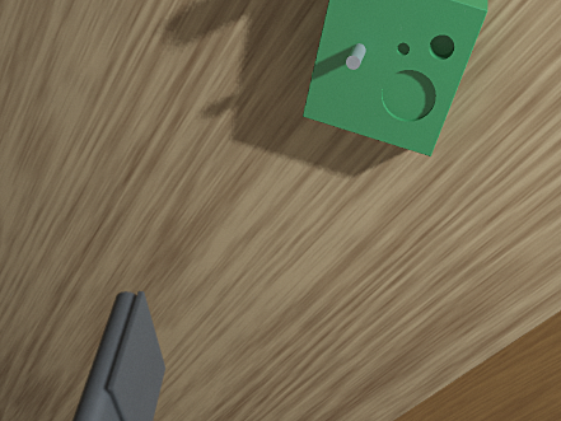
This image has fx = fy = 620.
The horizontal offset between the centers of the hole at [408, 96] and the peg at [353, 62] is 41 mm.
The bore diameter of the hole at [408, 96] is 34 mm.
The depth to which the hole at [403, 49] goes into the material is 3 mm.
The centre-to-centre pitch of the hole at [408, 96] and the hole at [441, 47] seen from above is 36 mm.
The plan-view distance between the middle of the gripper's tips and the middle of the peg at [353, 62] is 65 mm.
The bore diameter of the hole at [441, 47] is 15 mm.
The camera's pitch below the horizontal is 54 degrees.
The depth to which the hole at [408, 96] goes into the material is 3 mm.
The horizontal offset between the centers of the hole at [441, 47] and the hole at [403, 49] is 23 mm.
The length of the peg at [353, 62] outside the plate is 22 mm.
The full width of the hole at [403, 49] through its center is 8 mm.
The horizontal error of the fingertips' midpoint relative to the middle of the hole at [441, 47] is 39 mm.
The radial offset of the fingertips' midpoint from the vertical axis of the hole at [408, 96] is 73 mm.
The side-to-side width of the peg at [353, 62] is 8 mm.
